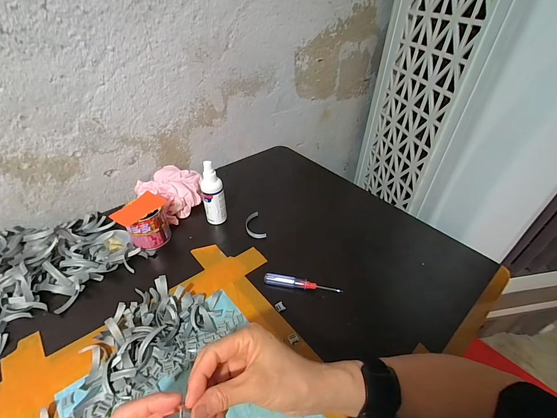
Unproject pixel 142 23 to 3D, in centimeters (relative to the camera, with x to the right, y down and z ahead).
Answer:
(-22.6, -30.9, 45.6)

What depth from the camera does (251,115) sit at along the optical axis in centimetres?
69.2

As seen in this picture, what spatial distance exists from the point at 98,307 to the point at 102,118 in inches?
12.60

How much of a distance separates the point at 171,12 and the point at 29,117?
0.287 m

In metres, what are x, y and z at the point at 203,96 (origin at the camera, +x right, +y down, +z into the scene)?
(-0.160, -0.240, 0.587)

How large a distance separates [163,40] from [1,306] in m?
0.484

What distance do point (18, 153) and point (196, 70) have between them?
33.4 cm

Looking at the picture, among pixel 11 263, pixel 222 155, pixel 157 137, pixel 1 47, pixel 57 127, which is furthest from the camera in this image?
pixel 222 155

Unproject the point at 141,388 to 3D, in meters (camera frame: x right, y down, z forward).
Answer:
(-0.159, 0.209, 0.318)

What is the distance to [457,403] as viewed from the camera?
275 millimetres

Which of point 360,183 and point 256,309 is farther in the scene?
point 360,183

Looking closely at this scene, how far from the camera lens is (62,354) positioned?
352mm

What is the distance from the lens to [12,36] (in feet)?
1.216

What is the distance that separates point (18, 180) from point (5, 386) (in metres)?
0.305

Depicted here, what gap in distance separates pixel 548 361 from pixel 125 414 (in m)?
1.342

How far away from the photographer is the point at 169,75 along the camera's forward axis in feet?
1.714

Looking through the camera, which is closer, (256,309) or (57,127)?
(256,309)

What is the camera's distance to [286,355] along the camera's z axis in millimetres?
266

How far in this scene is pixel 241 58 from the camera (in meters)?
0.604

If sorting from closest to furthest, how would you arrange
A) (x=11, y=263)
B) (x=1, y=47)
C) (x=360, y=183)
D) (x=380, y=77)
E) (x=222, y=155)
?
(x=1, y=47) → (x=11, y=263) → (x=222, y=155) → (x=380, y=77) → (x=360, y=183)

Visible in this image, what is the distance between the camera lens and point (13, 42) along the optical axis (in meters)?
0.374

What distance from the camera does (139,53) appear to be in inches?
18.66

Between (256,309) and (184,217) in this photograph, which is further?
(184,217)
